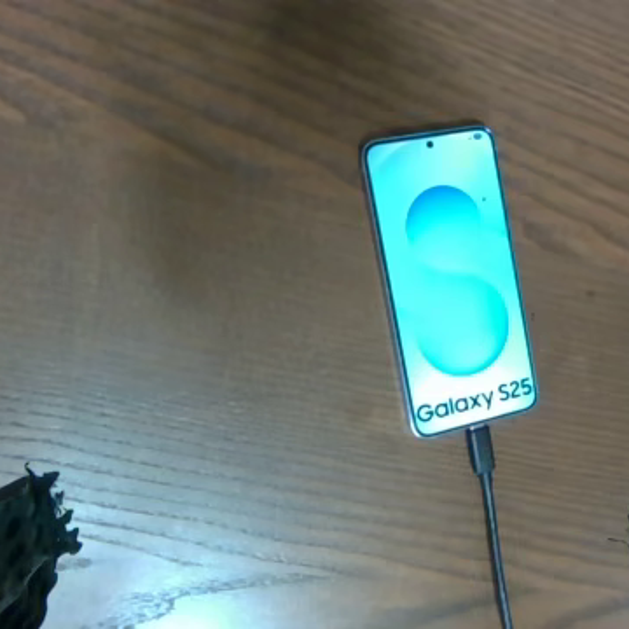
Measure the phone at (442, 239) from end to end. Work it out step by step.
Actual span ≈ 14.6 cm
Opposite edges: (423, 129), (476, 423)
Span in the image = √((476 - 423)² + (423 - 129)²) = 299 px
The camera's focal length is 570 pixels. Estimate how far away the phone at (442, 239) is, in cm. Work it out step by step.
Depth = focal length × actual span / span in the image = 570 × 14.6 / 299 = 27.8 cm
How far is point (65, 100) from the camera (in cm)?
24.0
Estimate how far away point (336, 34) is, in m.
0.27
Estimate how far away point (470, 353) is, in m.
0.28
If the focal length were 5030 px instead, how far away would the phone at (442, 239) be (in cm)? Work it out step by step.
Depth = focal length × actual span / span in the image = 5030 × 14.6 / 299 = 245.6 cm
